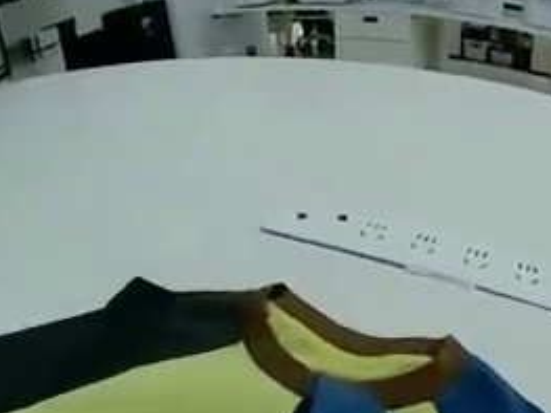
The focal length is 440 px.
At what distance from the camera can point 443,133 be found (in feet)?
1.74

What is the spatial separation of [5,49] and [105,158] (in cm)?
649.1

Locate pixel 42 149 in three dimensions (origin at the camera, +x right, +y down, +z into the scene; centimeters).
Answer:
(-37.6, -10.8, 65.0)

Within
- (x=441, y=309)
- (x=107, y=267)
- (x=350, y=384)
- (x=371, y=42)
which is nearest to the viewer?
(x=350, y=384)

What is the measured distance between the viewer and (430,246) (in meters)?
0.33

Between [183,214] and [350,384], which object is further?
[183,214]

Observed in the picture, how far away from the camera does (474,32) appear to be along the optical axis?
3986 millimetres

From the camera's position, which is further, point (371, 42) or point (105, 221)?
point (371, 42)

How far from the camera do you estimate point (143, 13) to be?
230.3 cm

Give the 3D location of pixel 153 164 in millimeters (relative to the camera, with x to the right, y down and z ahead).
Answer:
(-144, -53, 515)

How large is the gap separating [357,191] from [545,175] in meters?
0.23

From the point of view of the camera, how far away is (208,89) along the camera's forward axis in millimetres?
794

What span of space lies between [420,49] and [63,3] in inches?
96.32

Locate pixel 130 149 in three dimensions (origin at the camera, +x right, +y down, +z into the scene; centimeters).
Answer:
(-19.2, -8.1, 57.0)

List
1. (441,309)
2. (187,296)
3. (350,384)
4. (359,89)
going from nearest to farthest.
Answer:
1. (350,384)
2. (441,309)
3. (187,296)
4. (359,89)

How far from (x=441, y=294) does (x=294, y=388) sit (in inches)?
5.03

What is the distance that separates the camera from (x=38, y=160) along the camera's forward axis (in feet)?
1.99

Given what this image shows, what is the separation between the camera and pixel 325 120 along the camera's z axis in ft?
1.92

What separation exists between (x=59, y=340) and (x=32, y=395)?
47 millimetres

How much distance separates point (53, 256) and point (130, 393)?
198 mm

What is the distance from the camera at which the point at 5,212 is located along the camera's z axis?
471 millimetres

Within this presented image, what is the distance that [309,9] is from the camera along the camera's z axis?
83.73 inches

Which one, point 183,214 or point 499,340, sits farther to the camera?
point 183,214
